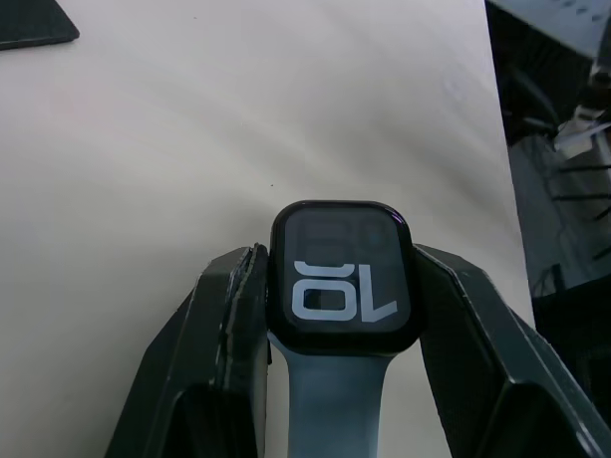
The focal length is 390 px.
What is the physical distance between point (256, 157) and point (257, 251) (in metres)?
0.058

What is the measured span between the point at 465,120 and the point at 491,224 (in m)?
0.082

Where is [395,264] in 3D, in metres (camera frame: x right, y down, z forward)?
(0.021, 0.008, 0.091)

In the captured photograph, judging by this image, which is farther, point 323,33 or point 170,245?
point 323,33

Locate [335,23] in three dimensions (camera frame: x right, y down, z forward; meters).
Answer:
(0.016, -0.114, 0.214)

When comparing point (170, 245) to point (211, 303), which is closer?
point (211, 303)

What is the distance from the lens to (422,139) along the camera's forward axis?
222mm

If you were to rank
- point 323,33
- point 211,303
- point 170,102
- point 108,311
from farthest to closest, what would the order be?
point 323,33 > point 170,102 > point 108,311 > point 211,303

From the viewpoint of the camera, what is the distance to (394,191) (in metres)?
0.186

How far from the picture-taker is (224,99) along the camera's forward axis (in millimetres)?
145

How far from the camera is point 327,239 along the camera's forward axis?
93mm

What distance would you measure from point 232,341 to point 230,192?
0.248 feet

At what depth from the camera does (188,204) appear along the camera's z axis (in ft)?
0.392

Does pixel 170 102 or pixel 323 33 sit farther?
pixel 323 33

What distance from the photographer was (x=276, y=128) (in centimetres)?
15.5

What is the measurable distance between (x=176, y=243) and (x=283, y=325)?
48 mm

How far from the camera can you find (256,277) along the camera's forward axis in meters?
0.084

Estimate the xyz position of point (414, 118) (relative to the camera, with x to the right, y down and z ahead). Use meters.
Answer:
(0.063, -0.064, 0.226)

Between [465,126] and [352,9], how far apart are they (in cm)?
10.9

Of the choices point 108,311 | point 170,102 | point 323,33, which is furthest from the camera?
point 323,33

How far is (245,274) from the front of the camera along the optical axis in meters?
0.084

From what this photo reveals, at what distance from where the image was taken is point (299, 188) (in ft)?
0.491
